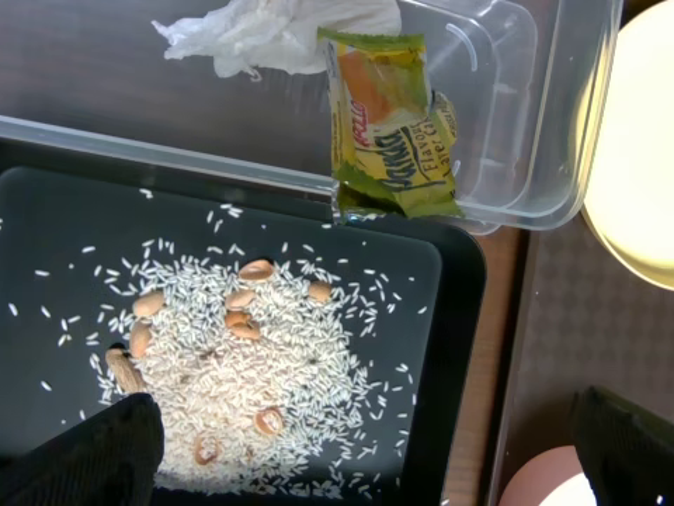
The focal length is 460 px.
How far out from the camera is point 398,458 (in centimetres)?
28.3

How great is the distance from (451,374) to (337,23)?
0.199 metres

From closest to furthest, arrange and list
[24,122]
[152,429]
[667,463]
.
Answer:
[667,463] < [152,429] < [24,122]

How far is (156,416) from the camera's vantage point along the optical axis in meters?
0.099

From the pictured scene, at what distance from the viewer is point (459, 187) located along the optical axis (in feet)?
0.903

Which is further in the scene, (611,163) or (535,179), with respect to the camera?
(611,163)

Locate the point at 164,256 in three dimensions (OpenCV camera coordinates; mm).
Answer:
(-94, 2, 255)

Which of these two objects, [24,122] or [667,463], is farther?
[24,122]

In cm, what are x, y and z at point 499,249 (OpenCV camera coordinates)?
(10.2, -0.2, 28.1)

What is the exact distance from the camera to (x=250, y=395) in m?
0.265

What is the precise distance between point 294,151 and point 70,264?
135 mm

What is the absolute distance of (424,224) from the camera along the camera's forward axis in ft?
0.874

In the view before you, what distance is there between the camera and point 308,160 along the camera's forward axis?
0.860 feet

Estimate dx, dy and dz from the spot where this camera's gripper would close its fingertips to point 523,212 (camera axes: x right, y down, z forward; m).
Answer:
(0.070, -0.050, 0.085)

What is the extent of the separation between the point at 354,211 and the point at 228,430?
0.176 m

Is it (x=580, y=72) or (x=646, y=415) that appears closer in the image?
(x=646, y=415)

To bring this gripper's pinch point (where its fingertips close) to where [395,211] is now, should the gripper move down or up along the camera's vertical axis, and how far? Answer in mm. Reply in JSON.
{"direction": "up", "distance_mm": 47}

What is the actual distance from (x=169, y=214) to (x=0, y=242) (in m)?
0.086

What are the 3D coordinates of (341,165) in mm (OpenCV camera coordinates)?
(2, -29, 151)

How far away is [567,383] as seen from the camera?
11.59 inches

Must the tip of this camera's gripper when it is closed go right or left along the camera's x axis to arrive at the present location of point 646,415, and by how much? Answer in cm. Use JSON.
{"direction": "right", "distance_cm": 4.8}

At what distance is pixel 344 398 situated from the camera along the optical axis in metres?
0.275

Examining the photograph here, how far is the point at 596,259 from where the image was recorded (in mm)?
290

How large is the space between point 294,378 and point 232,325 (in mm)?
48

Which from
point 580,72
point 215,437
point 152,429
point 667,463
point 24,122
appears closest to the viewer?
point 667,463

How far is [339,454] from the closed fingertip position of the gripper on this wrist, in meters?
0.203

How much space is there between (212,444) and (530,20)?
1.027ft
